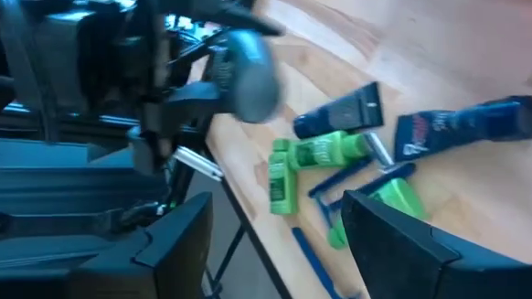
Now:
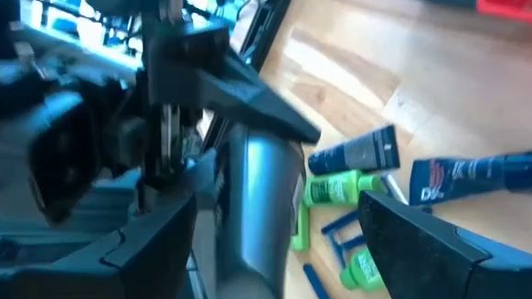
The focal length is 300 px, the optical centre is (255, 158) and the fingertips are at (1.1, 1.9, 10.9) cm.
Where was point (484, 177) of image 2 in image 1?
[466, 128]
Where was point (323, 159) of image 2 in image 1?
[307, 121]
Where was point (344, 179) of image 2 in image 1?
[328, 140]
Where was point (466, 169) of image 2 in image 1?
[449, 121]
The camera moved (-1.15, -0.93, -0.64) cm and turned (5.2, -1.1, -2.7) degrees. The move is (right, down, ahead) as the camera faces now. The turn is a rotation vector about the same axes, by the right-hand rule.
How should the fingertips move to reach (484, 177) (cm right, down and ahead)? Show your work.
Match in image 1: (466, 128)
Lens distortion: small, but the point shifts too little to triangulate reliably
Depth ≈ 20.7 cm
Right of the camera ≈ 16.0 cm
Down from the camera ≈ 1.4 cm
Offset = (right, down, depth) - fingertips = (16.0, 1.4, 20.7) - (1.1, 1.9, 10.9) = (14.9, -0.5, 9.8) cm
Is that point where the fingertips would close? no
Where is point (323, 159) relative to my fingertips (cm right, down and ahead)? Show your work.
Match in image 1: (307, 121)
Lens distortion: small
Without the rotation = (307, 121) rotated by (-5.2, 1.1, 2.7) degrees = (314, 151)
Disparity in x = 314 - 323 = -9 px, too small to triangulate
Depth ≈ 35.5 cm
Right of the camera = (x - centre x) · depth / focal length = (323 - 255) · 35.5 / 300 = 8.0 cm
Down from the camera = (y - centre y) · depth / focal length = (159 - 158) · 35.5 / 300 = 0.1 cm
Offset = (right, down, depth) - fingertips = (8.0, 0.1, 35.5) - (1.1, 1.9, 10.9) = (6.9, -1.8, 24.6) cm
Is that point where the fingertips would close? no
